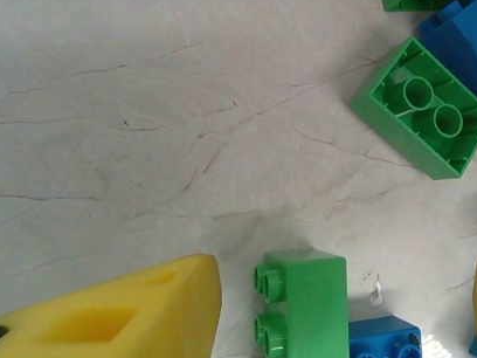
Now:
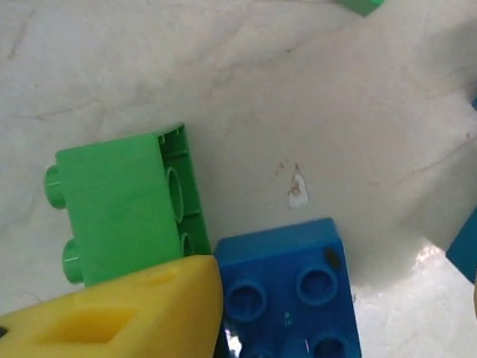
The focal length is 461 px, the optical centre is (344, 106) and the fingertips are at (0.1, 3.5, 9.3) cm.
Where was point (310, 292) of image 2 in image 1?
out of view
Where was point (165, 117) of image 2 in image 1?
[299, 229]
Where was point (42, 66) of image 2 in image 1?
[224, 180]
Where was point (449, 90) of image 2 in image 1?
[473, 234]
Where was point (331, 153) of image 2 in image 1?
[400, 269]
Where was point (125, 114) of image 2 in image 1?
[273, 223]
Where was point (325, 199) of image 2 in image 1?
[393, 302]
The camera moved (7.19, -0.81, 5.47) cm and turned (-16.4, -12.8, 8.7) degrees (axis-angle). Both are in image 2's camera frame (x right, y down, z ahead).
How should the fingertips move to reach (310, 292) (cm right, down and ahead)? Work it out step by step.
Match in image 1: out of view, so can't triangulate
Depth by eye: about 10.5 cm
Right of the camera = (x - centre x) * depth / focal length = (310 - 344) * 10.5 / 461 = -0.8 cm
Down from the camera = (y - centre y) * depth / focal length = (292 - 106) * 10.5 / 461 = 4.2 cm
Offset = (right, down, depth) - fingertips = (-0.8, 4.2, 10.5) - (0.1, 3.5, 9.3) = (-0.9, 0.7, 1.2) cm
Would the fingertips close on that exact spot? maybe
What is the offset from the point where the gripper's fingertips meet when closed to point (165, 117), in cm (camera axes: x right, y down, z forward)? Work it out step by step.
Match in image 1: (299, 229)
Lens distortion: small
Corrected for the turn = (299, 229) rotated by (16.4, 12.8, -8.7) degrees = (411, 92)
Parallax in x = 411 - 165 = 246 px
Pixels from centre = 411 - 344 = 67 px
Depth = (focal length * move right - pixels from centre * move ahead) / parallax = (461 * 7.19 - 67 * 5.47) / 246 = (3314.59 - 366.49) / 246 = 2948.1 / 246 = 12.0 cm
Right of the camera = (x - centre x) * depth / focal length = (165 - 344) * 12.0 / 461 = -4.7 cm
Down from the camera = (y - centre y) * depth / focal length = (117 - 106) * 12.0 / 461 = 0.3 cm
Offset = (right, down, depth) - fingertips = (-4.7, 0.3, 12.0) - (0.1, 3.5, 9.3) = (-4.8, -3.2, 2.7) cm
Would the fingertips close on that exact spot? no
